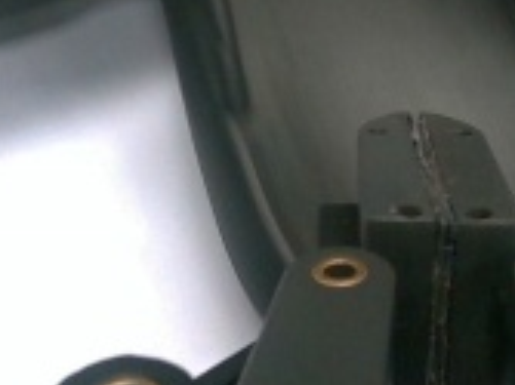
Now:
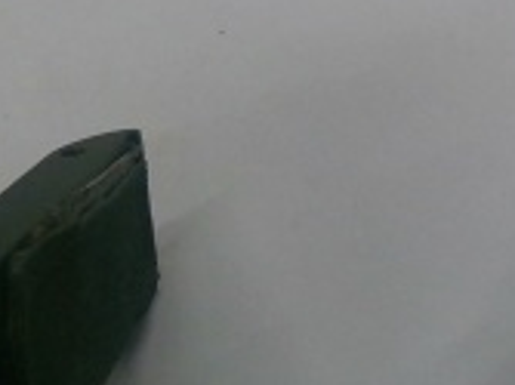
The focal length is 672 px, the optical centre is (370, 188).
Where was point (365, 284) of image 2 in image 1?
out of view
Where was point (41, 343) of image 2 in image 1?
on the gripper
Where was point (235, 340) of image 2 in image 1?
out of view
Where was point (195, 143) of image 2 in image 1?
out of view
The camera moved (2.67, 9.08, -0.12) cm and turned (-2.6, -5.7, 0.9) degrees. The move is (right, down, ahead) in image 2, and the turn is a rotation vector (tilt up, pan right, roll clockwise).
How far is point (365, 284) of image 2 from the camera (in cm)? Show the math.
In image 1: out of view, so can't triangulate
Depth: about 10.3 cm
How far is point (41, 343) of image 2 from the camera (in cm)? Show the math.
In image 1: it moves with the camera, so can't triangulate
Depth: about 6.3 cm
